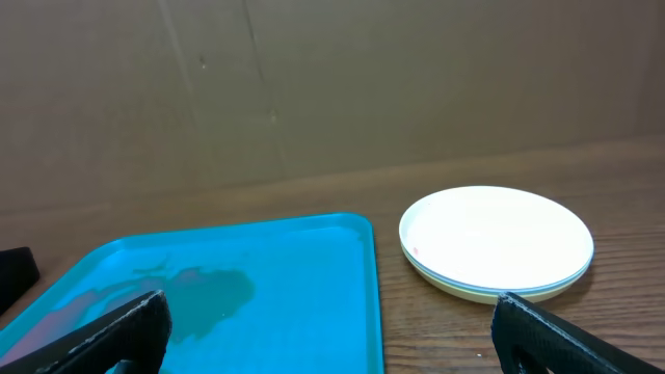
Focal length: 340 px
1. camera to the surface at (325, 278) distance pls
About 37.4 centimetres
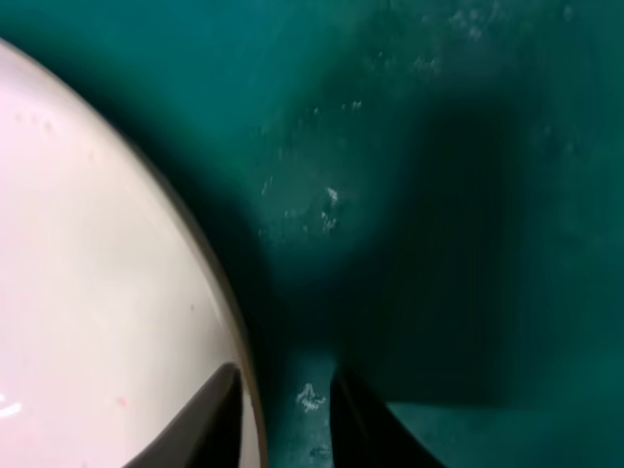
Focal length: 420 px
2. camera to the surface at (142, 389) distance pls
About 10.4 centimetres
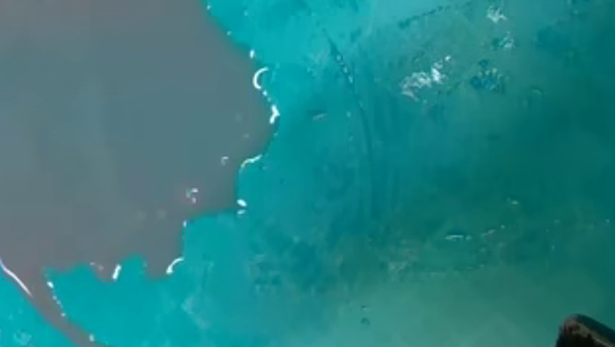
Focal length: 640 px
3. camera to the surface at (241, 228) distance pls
About 19.6 centimetres
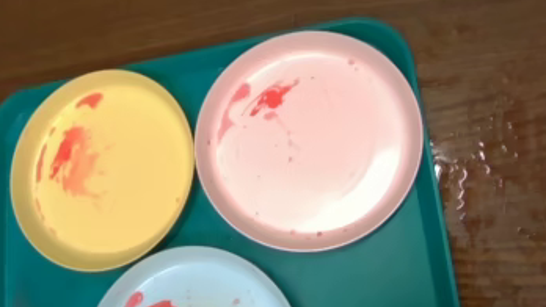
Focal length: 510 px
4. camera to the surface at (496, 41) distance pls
About 42.8 centimetres
